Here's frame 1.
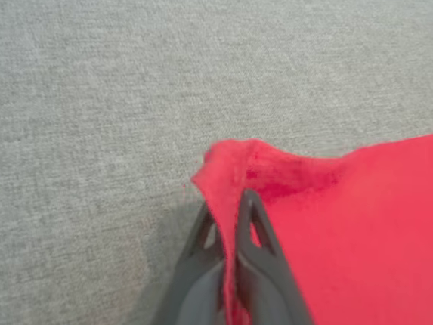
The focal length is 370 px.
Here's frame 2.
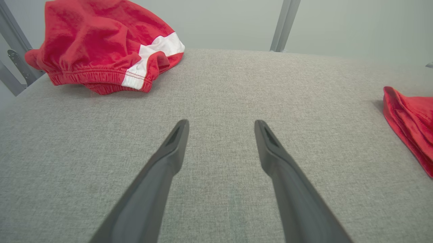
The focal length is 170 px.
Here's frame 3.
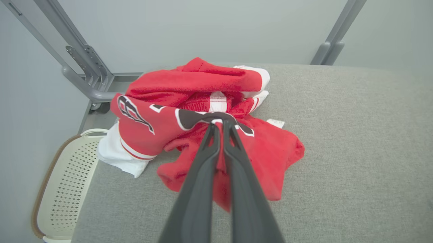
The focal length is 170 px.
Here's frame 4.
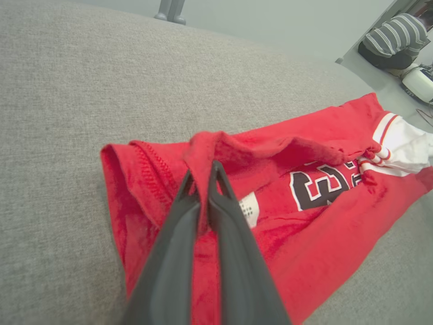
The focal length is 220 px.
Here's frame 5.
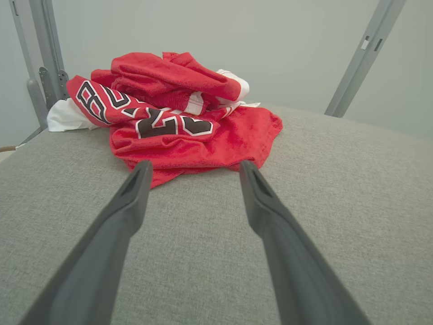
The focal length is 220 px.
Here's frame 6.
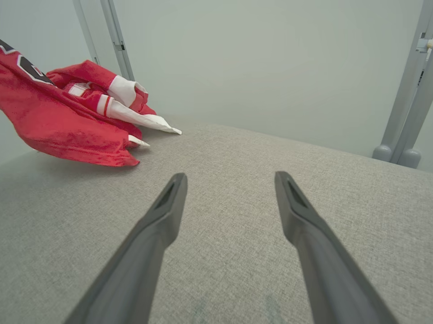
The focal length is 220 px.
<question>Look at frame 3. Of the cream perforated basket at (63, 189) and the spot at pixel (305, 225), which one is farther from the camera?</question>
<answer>cream perforated basket at (63, 189)</answer>
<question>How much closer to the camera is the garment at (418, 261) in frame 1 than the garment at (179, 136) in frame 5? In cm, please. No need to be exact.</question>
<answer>9</answer>
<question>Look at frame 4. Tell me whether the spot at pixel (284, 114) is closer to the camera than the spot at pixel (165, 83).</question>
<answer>Nope.</answer>
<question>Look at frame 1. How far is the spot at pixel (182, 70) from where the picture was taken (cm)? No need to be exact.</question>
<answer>15</answer>
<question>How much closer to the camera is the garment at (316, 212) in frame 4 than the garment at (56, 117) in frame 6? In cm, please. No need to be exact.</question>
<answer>9</answer>
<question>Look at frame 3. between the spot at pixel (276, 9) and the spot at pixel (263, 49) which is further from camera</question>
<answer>spot at pixel (263, 49)</answer>
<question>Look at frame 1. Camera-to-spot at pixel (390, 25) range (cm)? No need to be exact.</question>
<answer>22</answer>
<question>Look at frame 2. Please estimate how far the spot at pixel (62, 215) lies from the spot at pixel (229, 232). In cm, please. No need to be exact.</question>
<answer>13</answer>
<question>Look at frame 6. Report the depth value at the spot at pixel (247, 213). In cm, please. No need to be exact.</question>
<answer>22</answer>
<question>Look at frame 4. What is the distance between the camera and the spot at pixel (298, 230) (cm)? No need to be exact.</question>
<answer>18</answer>
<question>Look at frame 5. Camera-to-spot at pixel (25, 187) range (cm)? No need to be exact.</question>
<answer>19</answer>
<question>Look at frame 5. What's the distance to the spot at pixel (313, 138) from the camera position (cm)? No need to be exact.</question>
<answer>34</answer>
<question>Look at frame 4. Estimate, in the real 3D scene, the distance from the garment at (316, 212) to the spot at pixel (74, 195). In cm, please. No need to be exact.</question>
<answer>18</answer>
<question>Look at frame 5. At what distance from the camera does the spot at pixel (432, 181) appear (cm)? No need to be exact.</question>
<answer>31</answer>
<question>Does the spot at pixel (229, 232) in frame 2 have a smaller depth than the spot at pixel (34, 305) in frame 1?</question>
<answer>Nope.</answer>
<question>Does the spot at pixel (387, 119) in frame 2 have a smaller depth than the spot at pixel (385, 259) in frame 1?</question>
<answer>Nope.</answer>
